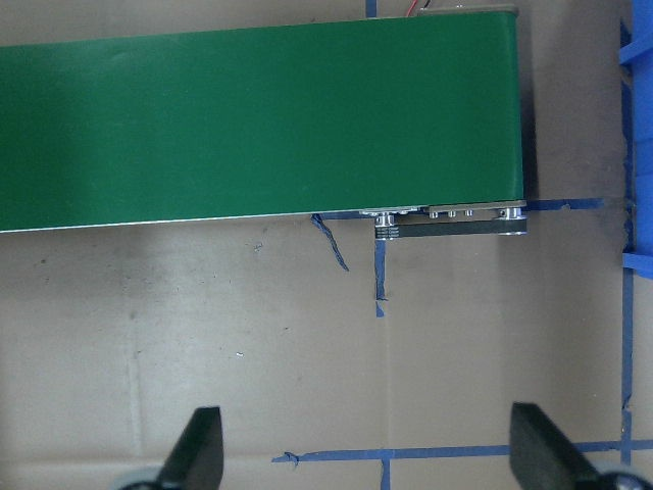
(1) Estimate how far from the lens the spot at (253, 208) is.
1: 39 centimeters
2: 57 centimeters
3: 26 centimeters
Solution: 1
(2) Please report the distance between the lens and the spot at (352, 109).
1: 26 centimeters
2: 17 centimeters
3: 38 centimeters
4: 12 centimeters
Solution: 3
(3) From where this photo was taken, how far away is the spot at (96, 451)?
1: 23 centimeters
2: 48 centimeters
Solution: 2
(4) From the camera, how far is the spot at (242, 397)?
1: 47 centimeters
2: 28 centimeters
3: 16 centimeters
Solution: 1
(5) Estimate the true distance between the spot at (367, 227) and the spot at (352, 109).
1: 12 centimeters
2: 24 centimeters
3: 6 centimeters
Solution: 1
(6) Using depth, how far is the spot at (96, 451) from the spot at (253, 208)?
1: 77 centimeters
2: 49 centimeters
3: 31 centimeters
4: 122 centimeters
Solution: 3
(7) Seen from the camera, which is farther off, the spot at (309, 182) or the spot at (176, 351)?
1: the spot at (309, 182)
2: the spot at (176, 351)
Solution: 2
